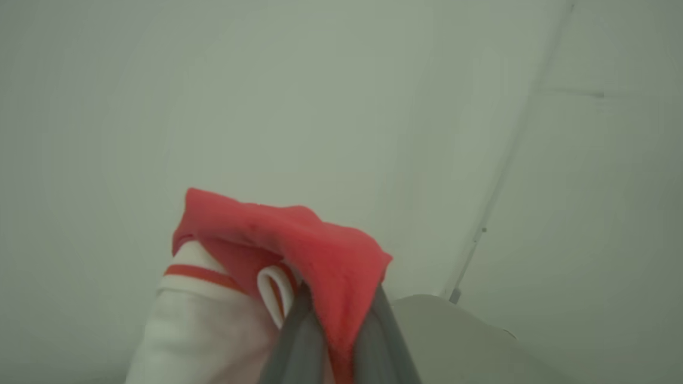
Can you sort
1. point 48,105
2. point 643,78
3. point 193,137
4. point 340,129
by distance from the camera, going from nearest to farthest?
point 48,105, point 193,137, point 340,129, point 643,78

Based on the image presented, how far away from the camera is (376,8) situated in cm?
49.8

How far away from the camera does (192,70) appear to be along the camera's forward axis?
14.64 inches

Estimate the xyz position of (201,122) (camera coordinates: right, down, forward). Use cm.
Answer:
(-19.0, -9.4, 40.0)

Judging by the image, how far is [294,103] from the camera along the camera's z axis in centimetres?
47.1

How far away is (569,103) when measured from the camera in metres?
0.790

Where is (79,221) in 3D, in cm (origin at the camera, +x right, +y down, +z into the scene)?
(-32.9, 3.7, 35.2)

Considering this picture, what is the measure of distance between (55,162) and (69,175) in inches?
0.77

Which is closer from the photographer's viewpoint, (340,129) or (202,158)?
(202,158)

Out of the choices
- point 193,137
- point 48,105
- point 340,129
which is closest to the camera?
point 48,105

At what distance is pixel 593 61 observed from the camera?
76.1 cm

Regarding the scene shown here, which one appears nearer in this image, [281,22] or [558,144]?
[281,22]

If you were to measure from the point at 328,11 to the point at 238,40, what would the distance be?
145 millimetres

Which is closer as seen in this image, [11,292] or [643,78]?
[11,292]

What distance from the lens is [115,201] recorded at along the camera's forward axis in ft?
1.213

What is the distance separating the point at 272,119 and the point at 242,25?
0.125 metres

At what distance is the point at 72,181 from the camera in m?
0.334

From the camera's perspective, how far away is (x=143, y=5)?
1.059ft

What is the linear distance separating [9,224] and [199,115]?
249 mm

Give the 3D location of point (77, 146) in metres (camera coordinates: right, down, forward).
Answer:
(-0.303, -0.053, 0.329)

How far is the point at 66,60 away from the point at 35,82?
1.47 inches

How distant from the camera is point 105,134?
1.121ft

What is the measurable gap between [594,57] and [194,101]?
3.071ft
